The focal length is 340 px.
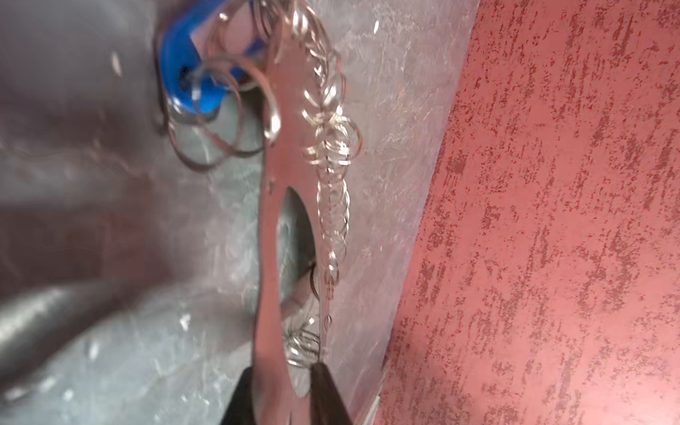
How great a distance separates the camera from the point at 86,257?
0.072 m

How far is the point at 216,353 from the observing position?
0.445 ft

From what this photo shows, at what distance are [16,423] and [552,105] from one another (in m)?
0.735

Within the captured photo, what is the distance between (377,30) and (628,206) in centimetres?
58.6

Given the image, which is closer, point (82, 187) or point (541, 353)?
point (82, 187)

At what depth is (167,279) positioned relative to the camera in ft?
0.325

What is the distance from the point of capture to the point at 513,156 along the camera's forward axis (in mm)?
653

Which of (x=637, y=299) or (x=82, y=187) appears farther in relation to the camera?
(x=637, y=299)

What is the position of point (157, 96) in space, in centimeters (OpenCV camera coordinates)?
(-4.6, -2.7, 7.8)

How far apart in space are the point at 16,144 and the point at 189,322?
7.8cm

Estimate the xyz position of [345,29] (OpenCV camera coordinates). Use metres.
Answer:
(0.002, -0.085, 0.166)

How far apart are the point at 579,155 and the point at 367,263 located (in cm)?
47.4

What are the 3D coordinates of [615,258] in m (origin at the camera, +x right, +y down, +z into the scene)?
(0.424, 0.064, 0.618)

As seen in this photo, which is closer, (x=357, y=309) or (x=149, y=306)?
(x=149, y=306)

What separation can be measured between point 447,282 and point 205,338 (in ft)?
2.065

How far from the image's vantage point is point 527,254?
0.655 m

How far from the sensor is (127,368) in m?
0.094

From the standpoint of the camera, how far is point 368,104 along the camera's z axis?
0.744 feet

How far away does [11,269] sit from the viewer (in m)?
0.058

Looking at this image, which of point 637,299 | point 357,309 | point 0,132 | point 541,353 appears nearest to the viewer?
point 0,132

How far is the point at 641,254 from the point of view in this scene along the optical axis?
1.990ft

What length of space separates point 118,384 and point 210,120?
0.251 ft

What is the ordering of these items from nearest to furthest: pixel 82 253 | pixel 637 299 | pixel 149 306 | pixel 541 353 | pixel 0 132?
pixel 0 132 < pixel 82 253 < pixel 149 306 < pixel 637 299 < pixel 541 353
